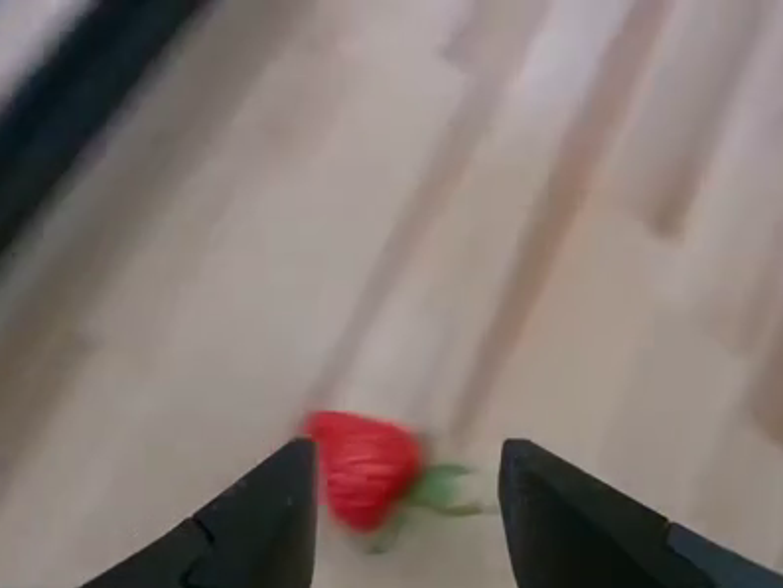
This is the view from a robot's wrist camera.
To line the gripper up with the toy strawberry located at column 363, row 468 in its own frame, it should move 1.0 centimeters to the left and 3.3 centimeters down.
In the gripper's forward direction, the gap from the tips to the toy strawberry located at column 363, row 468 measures 6.0 centimeters.
